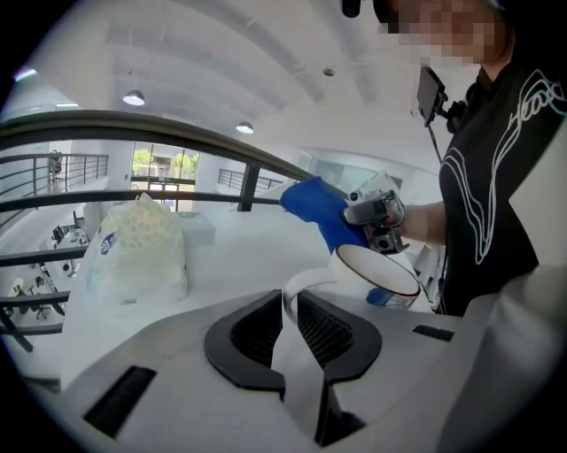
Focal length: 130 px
Estimate the true distance between the spot at (172, 221) and the spot at (313, 126). I need it in millimeters.

4468

What's the camera's distance to the spot at (281, 103), in millimeters?

3493

Do you think the spot at (333, 319) or the spot at (198, 287) is closer to the camera?

spot at (333, 319)

Checking: how far is the spot at (172, 221) from my camera right now, in millimeters?

128

